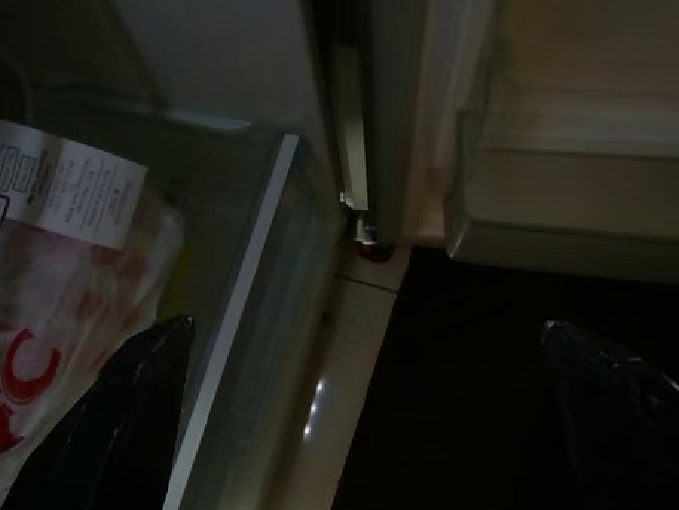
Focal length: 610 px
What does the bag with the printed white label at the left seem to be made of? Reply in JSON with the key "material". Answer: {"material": "plastic"}
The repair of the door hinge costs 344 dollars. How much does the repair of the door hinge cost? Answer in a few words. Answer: 344 dollars
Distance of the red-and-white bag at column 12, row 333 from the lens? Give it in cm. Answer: 37.0
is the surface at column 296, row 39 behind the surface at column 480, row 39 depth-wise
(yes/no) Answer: Yes.
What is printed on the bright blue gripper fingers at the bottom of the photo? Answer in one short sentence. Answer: The gripper fingers are black, not bright blue, and no print is visible on them.
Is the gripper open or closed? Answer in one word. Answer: Open
